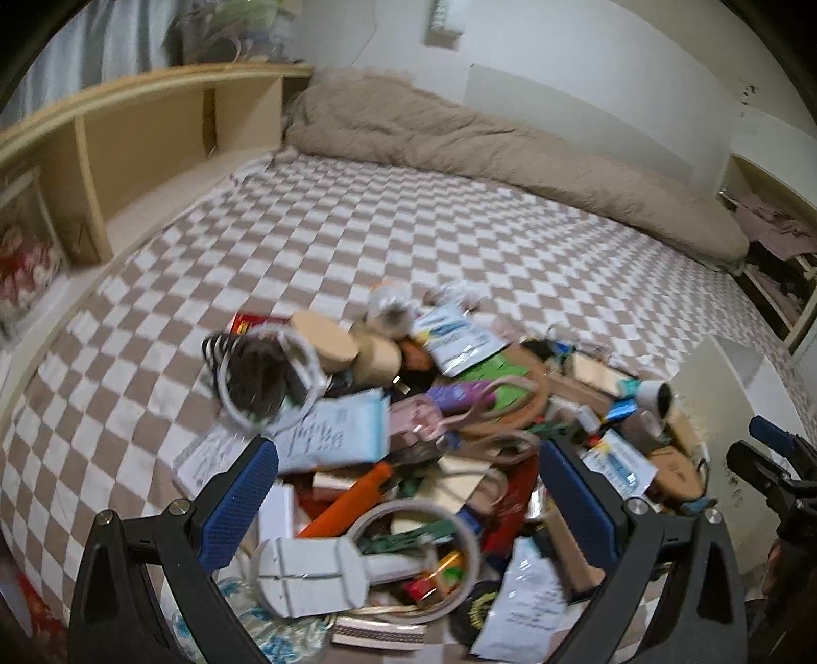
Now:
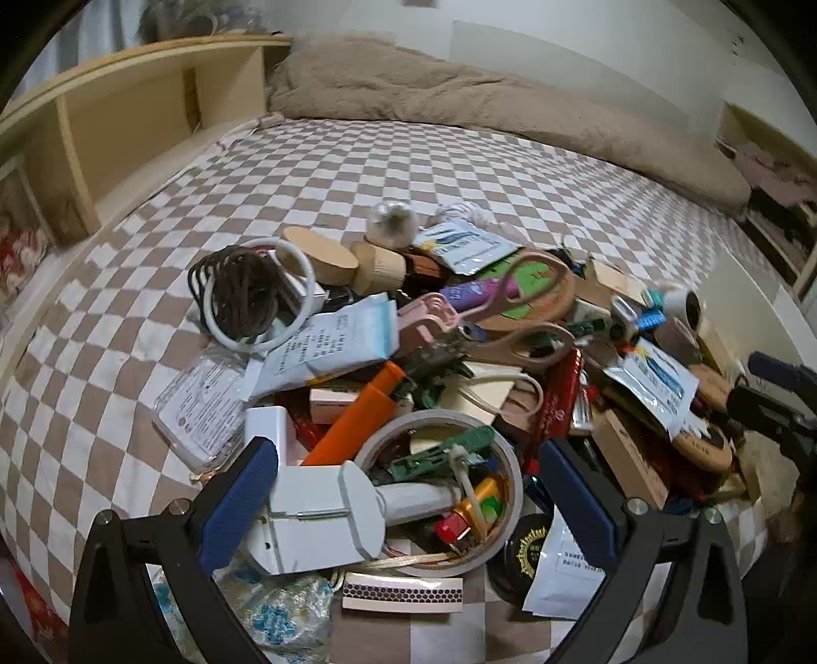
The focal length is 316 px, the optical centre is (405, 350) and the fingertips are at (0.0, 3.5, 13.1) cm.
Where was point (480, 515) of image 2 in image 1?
[443, 581]
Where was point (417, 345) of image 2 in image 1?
[403, 446]
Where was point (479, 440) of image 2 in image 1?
[444, 529]
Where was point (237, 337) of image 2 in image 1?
[248, 412]
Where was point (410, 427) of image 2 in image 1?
[392, 510]
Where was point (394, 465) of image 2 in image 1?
[378, 540]
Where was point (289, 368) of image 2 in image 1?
[296, 454]
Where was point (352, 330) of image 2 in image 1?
[350, 427]
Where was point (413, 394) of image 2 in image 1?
[398, 485]
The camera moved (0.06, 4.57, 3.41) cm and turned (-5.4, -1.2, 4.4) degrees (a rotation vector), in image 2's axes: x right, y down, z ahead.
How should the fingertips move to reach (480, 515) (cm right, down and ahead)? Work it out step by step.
In image 1: (443, 581)
Lens distortion: too large to triangulate
Estimated depth ≈ 13.6 cm
Right of the camera ≈ 3.7 cm
Down from the camera ≈ 8.0 cm
From the fingertips = (right, down, depth) - fingertips = (3.7, 8.0, 13.6) - (0.0, 3.5, 13.1) = (3.7, 4.5, 0.5) cm
Would closing now pinch that exact spot? no
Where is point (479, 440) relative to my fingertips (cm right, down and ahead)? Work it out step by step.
In image 1: (444, 529)
Lens distortion: too large to triangulate
Estimated depth ≈ 13.6 cm
Right of the camera ≈ 3.3 cm
Down from the camera ≈ 4.1 cm
From the fingertips = (right, down, depth) - fingertips = (3.3, 4.1, 13.6) - (0.0, 3.5, 13.1) = (3.3, 0.6, 0.5) cm
Would closing now pinch that exact spot? maybe
